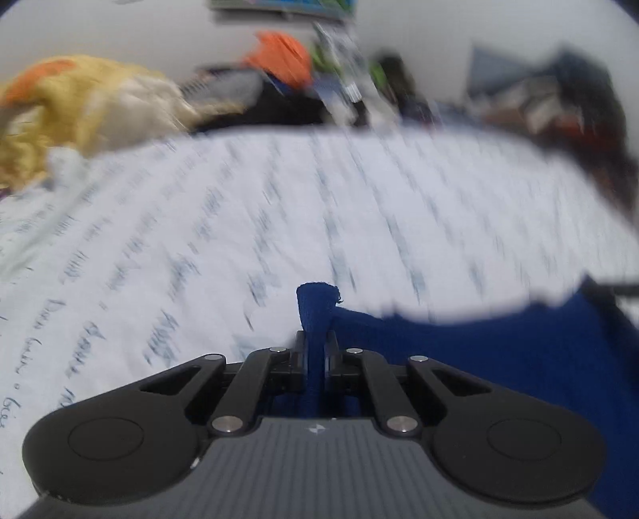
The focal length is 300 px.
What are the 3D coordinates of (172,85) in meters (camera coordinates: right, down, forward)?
(-0.330, -0.423, 0.535)

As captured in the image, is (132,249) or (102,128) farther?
(102,128)

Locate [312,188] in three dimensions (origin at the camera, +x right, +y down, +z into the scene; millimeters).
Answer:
(-4, -97, 351)

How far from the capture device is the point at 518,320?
20.8 centimetres

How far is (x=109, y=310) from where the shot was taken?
191mm

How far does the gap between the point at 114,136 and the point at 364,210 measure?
51.8 centimetres

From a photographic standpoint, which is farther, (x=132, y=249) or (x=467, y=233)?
(x=467, y=233)

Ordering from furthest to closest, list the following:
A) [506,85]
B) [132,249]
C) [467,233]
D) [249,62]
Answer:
[506,85], [249,62], [467,233], [132,249]

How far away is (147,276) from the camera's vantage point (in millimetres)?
223

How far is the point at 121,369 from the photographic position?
15.8 cm

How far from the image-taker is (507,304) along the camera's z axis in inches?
9.09

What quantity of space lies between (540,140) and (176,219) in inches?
68.41

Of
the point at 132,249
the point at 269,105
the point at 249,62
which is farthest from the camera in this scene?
the point at 249,62

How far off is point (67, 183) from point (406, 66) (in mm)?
2905

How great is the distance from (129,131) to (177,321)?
0.484 m

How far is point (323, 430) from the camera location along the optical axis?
5.8 centimetres

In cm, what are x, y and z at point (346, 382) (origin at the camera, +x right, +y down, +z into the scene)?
(1.1, 3.9, 9.6)

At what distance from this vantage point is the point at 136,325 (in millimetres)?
186

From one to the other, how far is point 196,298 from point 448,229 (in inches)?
10.60

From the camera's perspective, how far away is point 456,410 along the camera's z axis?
6.1 centimetres

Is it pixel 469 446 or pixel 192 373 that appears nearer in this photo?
pixel 469 446

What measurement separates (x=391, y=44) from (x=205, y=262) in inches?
119.57

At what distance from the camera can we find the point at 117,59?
1.186 metres
